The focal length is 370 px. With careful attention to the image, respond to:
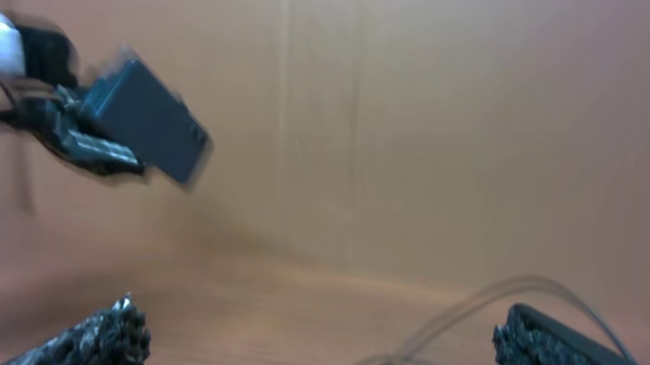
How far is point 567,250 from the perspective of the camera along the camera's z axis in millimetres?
550

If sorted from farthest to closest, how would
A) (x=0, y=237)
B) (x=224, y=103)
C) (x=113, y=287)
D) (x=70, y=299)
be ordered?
(x=0, y=237) → (x=224, y=103) → (x=113, y=287) → (x=70, y=299)

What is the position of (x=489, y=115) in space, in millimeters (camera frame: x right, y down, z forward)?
(250, -102, 553)

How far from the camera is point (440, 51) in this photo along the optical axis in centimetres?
56.0

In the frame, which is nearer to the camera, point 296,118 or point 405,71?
point 405,71

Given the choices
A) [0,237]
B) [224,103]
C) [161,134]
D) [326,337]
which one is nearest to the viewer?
[161,134]

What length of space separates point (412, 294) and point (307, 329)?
0.189m

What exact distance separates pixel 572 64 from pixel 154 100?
545mm

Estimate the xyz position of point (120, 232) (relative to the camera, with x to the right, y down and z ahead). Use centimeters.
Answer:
(-44.6, 11.0, 79.6)

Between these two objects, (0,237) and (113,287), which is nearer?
(113,287)

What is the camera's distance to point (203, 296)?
552mm

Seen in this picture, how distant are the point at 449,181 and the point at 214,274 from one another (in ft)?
1.380

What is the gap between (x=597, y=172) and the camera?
520 mm

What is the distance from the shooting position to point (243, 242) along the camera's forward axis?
2.413 ft

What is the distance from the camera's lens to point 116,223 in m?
0.837

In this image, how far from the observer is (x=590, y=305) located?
21.72 inches

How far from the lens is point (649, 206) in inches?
19.95

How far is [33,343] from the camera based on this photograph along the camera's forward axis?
1.440ft

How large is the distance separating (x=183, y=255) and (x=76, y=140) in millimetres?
378

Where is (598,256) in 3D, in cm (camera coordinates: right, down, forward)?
(41.0, 11.1, 53.7)

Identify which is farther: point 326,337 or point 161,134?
point 326,337

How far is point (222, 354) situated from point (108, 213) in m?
0.573

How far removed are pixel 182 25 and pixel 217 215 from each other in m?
0.372
